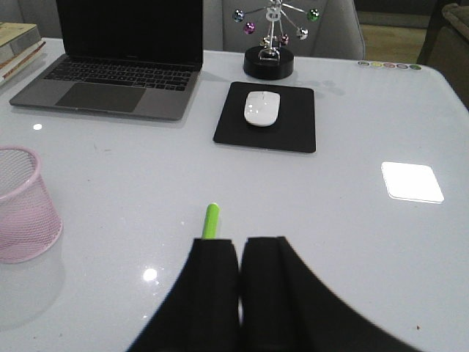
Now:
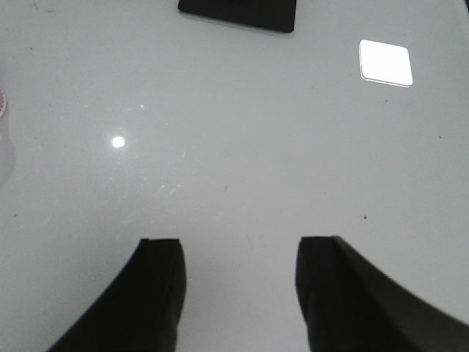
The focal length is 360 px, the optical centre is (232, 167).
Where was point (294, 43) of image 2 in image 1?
[317, 162]
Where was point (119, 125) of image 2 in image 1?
[160, 242]
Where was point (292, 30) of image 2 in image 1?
[314, 150]
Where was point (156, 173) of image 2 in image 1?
hidden
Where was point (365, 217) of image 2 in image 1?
[418, 327]
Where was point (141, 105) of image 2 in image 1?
[182, 222]
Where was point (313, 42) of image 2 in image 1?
[334, 159]
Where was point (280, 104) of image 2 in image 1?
[311, 215]
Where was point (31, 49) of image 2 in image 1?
[88, 182]
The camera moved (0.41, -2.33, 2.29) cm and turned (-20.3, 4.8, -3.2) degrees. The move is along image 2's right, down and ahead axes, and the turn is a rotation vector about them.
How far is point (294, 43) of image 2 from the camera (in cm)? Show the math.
Match in image 1: (317, 162)
Lens distortion: small
With the camera's turn undone = (317, 162) rotated by (20.3, -4.8, 3.2) degrees = (294, 34)
Parallax in y = 34 - 43 = -9 px, too small to triangulate
Estimated depth ≈ 49.7 cm
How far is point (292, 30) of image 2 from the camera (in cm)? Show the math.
Match in image 1: (314, 150)
Lens distortion: small
With the camera's turn undone = (314, 150) rotated by (20.3, -4.8, 3.2) degrees = (292, 20)
Parallax in y = 20 - 30 = -10 px
Pixels from centre = 20 - 167 = -147 px
Depth = (focal length · move down - pixels from centre · move ahead) / parallax = (360 · (-2.33) - (-147) · 2.29) / (-10) = (-838.8 - (-336.63)) / (-10) = -502.17 / (-10) = 50.2 cm
